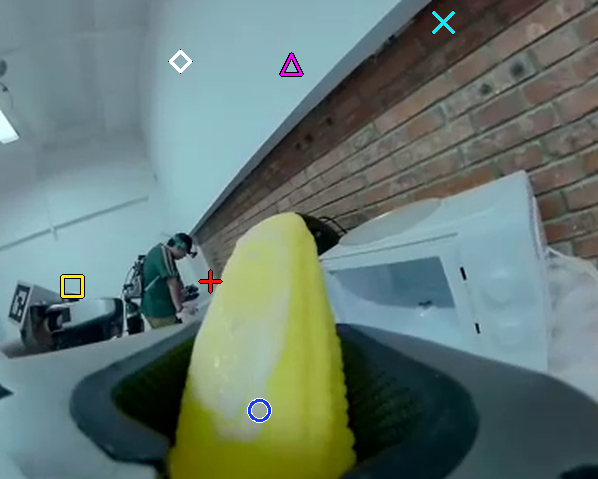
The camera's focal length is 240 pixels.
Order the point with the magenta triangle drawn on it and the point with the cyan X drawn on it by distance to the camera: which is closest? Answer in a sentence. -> From the camera's viewpoint, the closer of the point with the magenta triangle drawn on it and the point with the cyan X drawn on it is the point with the cyan X drawn on it.
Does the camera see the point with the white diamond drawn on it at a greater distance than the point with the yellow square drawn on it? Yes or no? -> no
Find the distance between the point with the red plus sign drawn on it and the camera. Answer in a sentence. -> Relative to the camera, the point with the red plus sign drawn on it sits at a depth of 275.4 cm.
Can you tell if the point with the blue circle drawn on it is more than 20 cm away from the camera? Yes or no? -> no
